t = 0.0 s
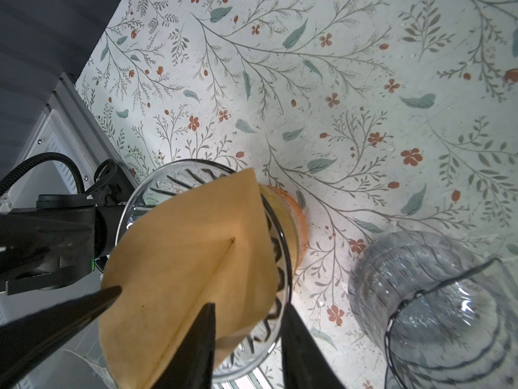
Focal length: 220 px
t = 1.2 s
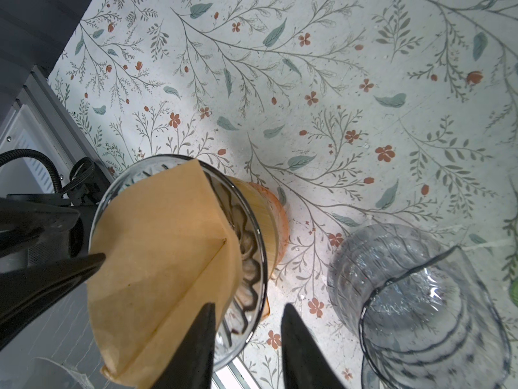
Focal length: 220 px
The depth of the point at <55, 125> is 13.9 in.
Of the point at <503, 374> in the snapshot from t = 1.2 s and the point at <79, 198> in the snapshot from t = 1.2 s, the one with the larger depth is the point at <79, 198> in the snapshot from t = 1.2 s.
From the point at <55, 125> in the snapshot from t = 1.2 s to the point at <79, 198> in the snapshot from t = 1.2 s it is 5.4 in.
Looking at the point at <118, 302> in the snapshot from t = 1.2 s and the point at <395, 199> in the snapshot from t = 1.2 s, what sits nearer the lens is the point at <118, 302> in the snapshot from t = 1.2 s.
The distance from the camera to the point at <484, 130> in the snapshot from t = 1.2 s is 8.1 in.
